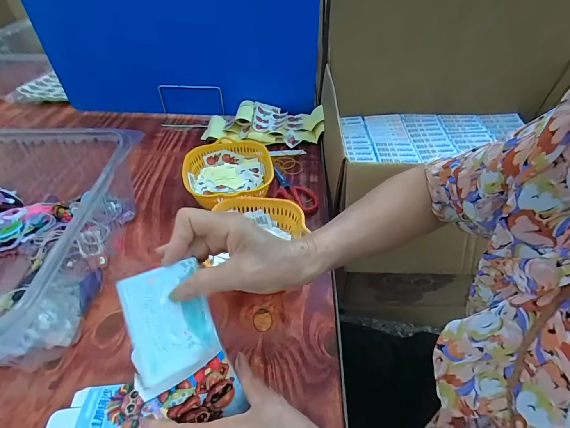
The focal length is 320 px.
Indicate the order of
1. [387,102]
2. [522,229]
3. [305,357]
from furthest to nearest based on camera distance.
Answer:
[387,102] > [305,357] > [522,229]

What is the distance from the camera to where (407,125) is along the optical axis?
77.5 centimetres

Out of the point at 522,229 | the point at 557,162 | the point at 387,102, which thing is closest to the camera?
the point at 557,162

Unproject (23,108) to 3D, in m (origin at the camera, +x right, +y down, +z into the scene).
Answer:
(-0.672, -0.270, 0.813)

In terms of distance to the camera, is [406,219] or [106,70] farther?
[106,70]

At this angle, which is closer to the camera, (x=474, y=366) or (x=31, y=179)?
(x=474, y=366)

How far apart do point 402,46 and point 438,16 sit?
95 millimetres

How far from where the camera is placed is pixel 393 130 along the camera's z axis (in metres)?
0.76

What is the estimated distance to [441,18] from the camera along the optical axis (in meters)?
0.72

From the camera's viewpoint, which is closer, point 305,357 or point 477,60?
point 305,357

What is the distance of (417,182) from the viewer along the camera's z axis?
1.161ft

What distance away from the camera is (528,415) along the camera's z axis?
217 mm

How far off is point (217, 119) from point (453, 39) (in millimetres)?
614

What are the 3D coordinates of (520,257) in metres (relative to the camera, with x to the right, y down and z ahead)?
(0.186, 0.034, 0.250)

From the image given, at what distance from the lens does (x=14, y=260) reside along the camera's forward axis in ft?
1.53

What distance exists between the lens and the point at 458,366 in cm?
26.2

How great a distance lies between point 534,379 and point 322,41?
2.426ft

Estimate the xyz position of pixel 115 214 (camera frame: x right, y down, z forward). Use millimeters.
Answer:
(-279, 1, 521)

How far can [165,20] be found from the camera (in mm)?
495

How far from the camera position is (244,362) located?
288 millimetres

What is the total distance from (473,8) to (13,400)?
108.1 cm

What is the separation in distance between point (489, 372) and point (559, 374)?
52 millimetres

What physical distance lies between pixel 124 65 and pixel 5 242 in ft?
1.38
